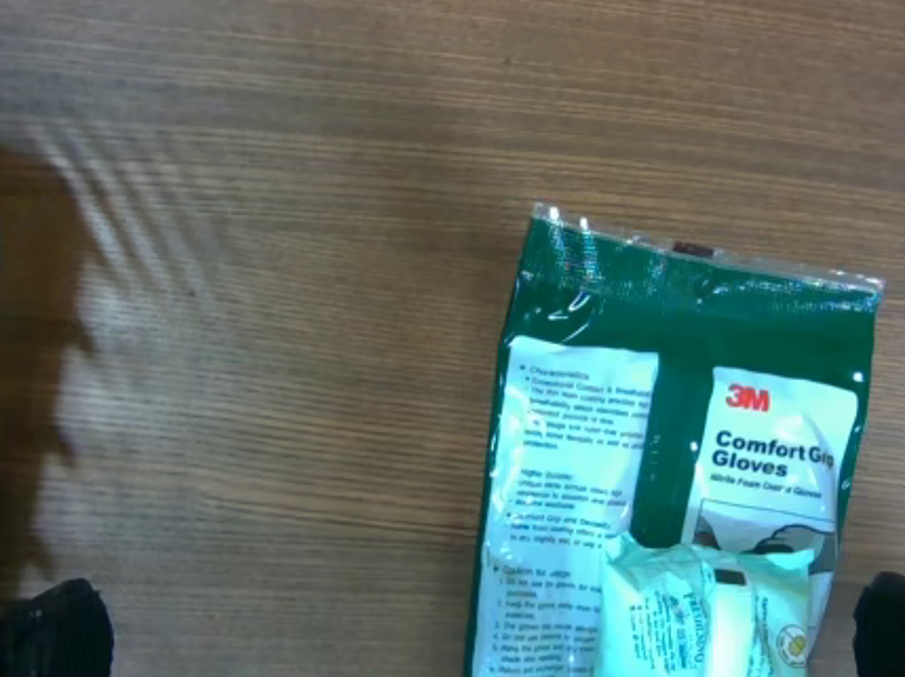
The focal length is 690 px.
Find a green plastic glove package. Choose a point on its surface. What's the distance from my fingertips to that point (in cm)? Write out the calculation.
Where the fingertips would meet: pixel (494, 616), depth ~ 9.5 cm
Green plastic glove package: pixel (688, 351), depth ~ 23.5 cm
Ahead = object depth - fingertip depth = 23.5 - 9.5 = 14.0 cm
Right of the fingertips ~ 6.5 cm
Down from the fingertips ~ -4.2 cm
Distance = sqrt(ahead**2 + right**2 + down**2) = sqrt(14.0**2 + 6.5**2 + (-4.2)**2) = 16.0 cm
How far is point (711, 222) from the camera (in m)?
0.259
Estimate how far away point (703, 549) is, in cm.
23.2
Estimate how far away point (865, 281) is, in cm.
26.2
